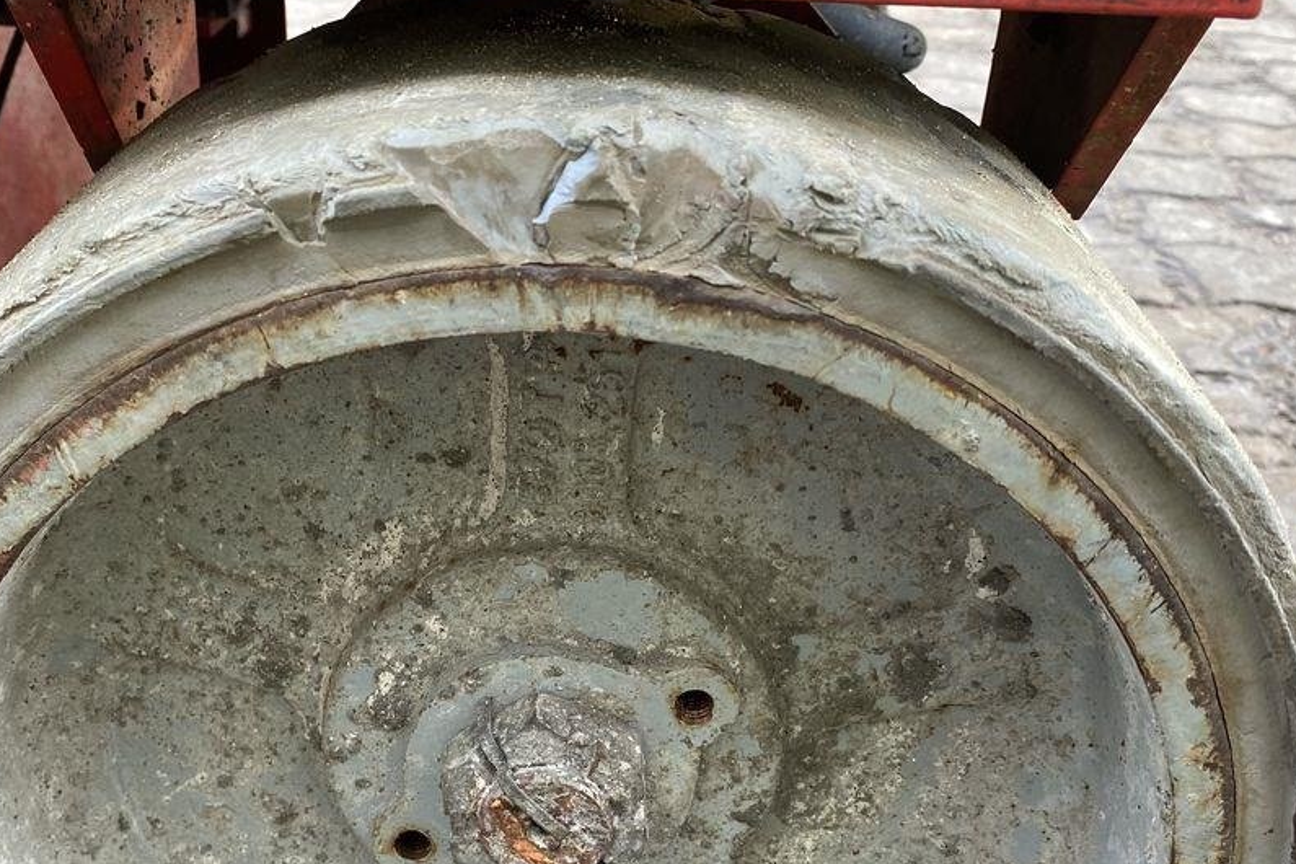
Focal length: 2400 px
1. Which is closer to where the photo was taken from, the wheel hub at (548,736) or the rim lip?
rim lip
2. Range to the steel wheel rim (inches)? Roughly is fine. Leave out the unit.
17
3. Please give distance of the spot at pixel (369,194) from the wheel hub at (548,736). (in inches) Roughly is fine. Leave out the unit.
5
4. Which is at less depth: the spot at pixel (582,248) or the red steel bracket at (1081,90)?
spot at pixel (582,248)
